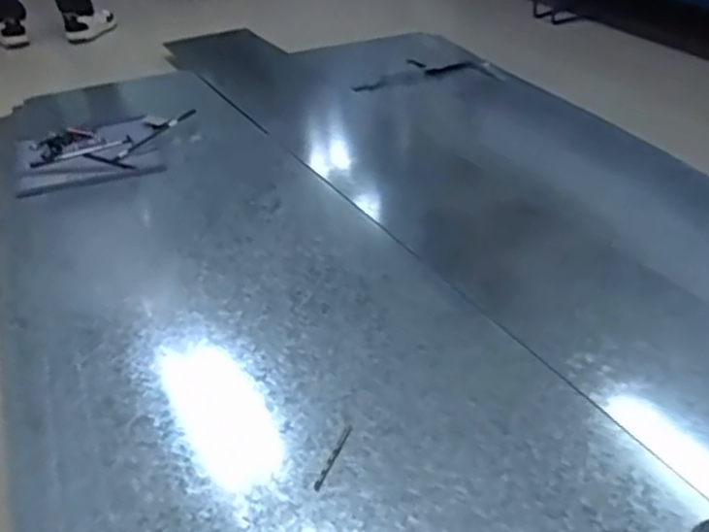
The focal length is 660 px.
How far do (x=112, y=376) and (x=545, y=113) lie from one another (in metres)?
1.309

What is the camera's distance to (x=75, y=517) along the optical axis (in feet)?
2.490

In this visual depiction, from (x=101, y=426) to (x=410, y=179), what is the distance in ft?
5.244

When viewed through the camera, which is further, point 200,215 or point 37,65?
point 37,65

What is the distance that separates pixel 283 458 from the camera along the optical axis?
81.2 centimetres

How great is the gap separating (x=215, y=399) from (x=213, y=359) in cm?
7.3

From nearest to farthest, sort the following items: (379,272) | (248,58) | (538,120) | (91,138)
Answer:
(379,272)
(91,138)
(538,120)
(248,58)

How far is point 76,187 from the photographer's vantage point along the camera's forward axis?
136.3cm

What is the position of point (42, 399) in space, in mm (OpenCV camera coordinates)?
(-421, 180, 897)

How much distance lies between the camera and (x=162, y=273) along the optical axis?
1.138 metres

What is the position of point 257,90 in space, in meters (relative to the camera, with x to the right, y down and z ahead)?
(-0.320, -0.578, 2.196)

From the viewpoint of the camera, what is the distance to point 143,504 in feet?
2.521

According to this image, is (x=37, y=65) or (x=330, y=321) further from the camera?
(x=37, y=65)

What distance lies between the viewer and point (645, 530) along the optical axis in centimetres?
72.0

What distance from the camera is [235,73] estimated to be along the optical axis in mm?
2183

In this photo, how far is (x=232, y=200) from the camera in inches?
51.33

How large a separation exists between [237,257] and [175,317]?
17.5 centimetres

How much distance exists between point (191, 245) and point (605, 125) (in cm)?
99.9

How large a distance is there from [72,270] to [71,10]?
1445mm

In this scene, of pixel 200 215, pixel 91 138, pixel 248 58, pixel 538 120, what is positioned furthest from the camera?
pixel 248 58

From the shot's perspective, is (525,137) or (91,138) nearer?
(91,138)

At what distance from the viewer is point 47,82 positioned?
7.519 feet

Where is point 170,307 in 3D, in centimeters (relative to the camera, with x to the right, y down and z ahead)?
(-29.1, 6.5, 105.1)
